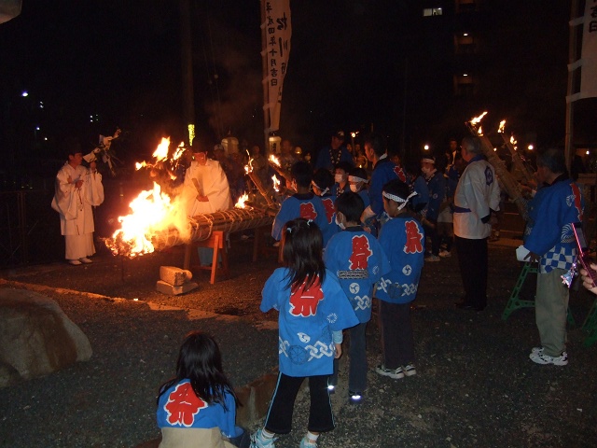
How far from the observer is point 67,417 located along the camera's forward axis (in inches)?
148

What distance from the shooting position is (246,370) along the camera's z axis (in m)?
4.48

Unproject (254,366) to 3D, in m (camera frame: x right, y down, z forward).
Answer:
(-0.37, 1.20, 4.55)

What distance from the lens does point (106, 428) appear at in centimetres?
362

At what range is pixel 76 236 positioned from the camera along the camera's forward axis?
31.4 ft

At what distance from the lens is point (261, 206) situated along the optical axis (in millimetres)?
9117

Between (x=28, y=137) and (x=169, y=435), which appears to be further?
(x=28, y=137)

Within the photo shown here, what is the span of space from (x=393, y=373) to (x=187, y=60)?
923 centimetres

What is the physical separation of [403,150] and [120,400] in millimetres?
30611

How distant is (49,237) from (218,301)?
16.8ft

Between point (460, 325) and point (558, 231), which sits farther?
point (460, 325)

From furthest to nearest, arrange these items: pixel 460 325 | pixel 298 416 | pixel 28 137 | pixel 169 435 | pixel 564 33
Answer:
pixel 564 33
pixel 28 137
pixel 460 325
pixel 298 416
pixel 169 435

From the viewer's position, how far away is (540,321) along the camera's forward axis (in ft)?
16.5

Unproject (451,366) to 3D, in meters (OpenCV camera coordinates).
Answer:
(1.42, 1.32, 5.01)

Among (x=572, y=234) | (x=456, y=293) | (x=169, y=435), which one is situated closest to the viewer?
(x=169, y=435)

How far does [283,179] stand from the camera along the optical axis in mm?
10008

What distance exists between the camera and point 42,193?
10.4 metres

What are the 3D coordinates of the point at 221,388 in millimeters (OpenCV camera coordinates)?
(-407, 871, 2857)

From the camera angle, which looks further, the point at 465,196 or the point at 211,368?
the point at 465,196

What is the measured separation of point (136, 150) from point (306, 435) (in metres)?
16.2

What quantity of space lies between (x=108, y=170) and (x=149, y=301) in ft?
27.3

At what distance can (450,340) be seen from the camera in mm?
5664

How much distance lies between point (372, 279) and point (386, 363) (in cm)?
98
